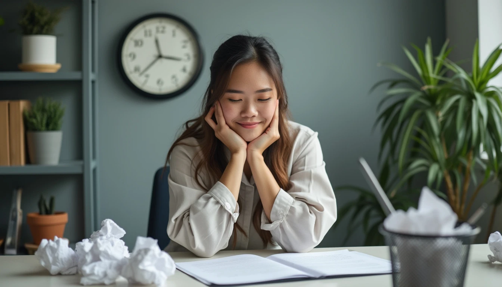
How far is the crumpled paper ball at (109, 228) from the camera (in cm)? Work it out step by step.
Opposite edges: (90, 235), (125, 233)
Real span: about 8.2 cm
Apparent span = sqrt((125 - 90)^2 + (235 - 233)^2) = 35 px
Focal length: about 500 px
Distance = focal length * real span / apparent span = 500 * 8.2 / 35 = 117.1 cm
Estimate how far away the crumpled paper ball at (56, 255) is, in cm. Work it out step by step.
Opposite edges: (34, 255), (76, 255)
Real span: about 9.1 cm
Apparent span = 76 - 34 = 42 px
Distance = focal length * real span / apparent span = 500 * 9.1 / 42 = 108.3 cm
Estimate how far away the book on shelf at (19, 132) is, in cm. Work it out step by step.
Opposite edges: (19, 100), (19, 165)
Real span: about 33.6 cm
Apparent span = 165 - 100 = 65 px
Distance = focal length * real span / apparent span = 500 * 33.6 / 65 = 258.5 cm
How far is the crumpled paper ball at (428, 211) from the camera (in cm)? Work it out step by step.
Opposite edges: (383, 223), (471, 227)
Real span: about 13.1 cm
Apparent span = sqrt((471 - 383)^2 + (227 - 223)^2) = 88 px
Distance = focal length * real span / apparent span = 500 * 13.1 / 88 = 74.4 cm
